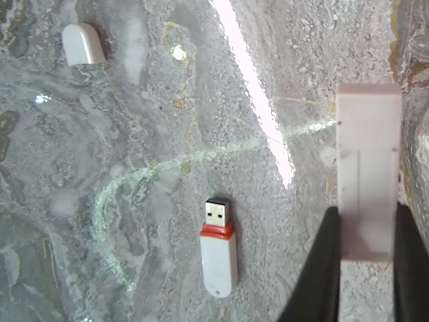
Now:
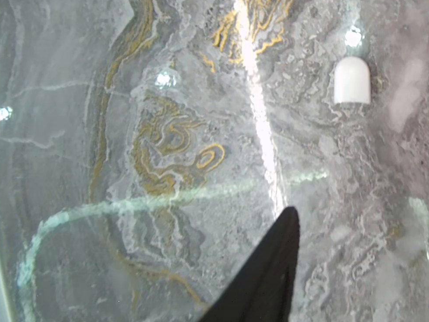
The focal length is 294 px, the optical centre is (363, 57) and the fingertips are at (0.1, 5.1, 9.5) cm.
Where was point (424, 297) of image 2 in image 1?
[190, 214]
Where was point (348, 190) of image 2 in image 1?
[113, 137]
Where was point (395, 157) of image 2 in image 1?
[140, 106]
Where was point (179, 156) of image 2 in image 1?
out of view
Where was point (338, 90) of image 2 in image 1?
[68, 53]
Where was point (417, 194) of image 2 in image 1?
[164, 135]
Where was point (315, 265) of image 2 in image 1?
[106, 197]
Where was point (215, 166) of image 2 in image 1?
[12, 128]
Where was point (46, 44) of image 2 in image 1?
out of view
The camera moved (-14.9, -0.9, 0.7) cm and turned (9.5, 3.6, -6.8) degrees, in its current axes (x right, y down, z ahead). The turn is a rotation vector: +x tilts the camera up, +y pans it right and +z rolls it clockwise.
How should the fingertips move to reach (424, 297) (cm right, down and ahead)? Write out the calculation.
Same point in image 1: (190, 214)
Lens distortion: small
Corrected for the turn = (190, 214) rotated by (-9.5, -3.6, 6.8) degrees = (119, 265)
Parallax in x = 119 - 424 = -305 px
Pixels from centre = 119 - 363 = -244 px
Depth = (focal length × move right - pixels from centre × move ahead) / parallax = (294 × (-14.9) - (-244) × 0.7) / (-305) = (-4380.6 - (-170.8)) / (-305) = -4209.8 / (-305) = 13.8 cm
Right of the camera ≈ 2.9 cm
Down from the camera ≈ 10.5 cm
Offset = (right, down, depth) - fingertips = (2.9, 10.5, 13.8) - (0.1, 5.1, 9.5) = (2.8, 5.4, 4.3) cm
Between the fingers? no
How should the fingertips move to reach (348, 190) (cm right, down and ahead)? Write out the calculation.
Same point in image 1: (113, 137)
Lens distortion: small
Corrected for the turn = (113, 137) rotated by (-9.5, -3.6, 6.8) degrees = (52, 163)
Parallax in x = 52 - 348 = -296 px
Pixels from centre = 52 - 363 = -311 px
Depth = (focal length × move right - pixels from centre × move ahead) / parallax = (294 × (-14.9) - (-311) × 0.7) / (-296) = (-4380.6 - (-217.7)) / (-296) = -4162.9 / (-296) = 14.1 cm
Right of the camera ≈ -0.7 cm
Down from the camera ≈ 6.0 cm
Offset = (right, down, depth) - fingertips = (-0.7, 6.0, 14.1) - (0.1, 5.1, 9.5) = (-0.8, 0.9, 4.6) cm
Between the fingers? no
